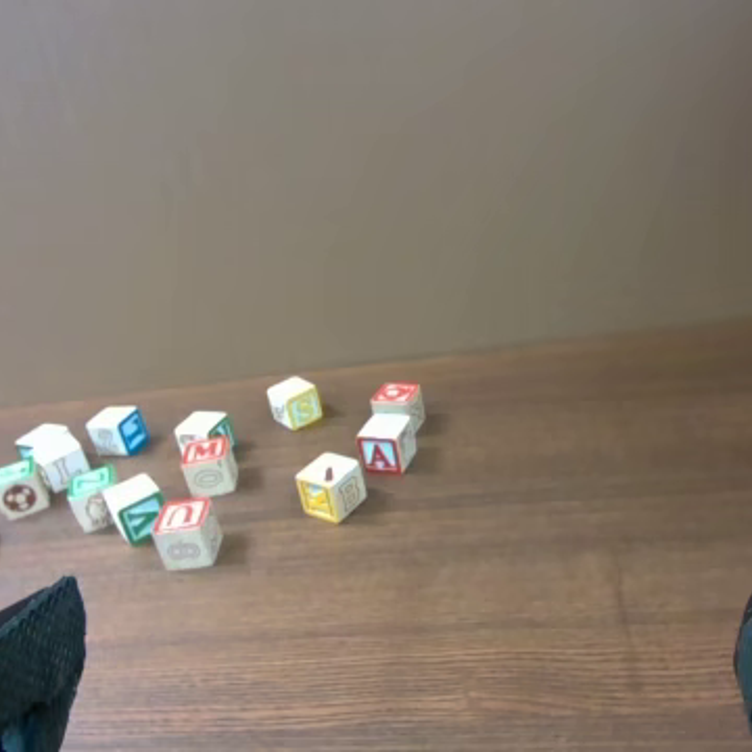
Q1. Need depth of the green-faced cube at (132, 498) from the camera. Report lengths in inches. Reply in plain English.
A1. About 17.0 inches.

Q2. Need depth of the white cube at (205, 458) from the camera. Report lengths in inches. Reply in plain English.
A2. About 18.3 inches.

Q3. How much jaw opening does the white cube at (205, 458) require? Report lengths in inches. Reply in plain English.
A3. 1.3 inches

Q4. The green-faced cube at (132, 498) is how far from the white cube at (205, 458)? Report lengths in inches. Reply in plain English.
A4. Straight line: 2.1 inches.

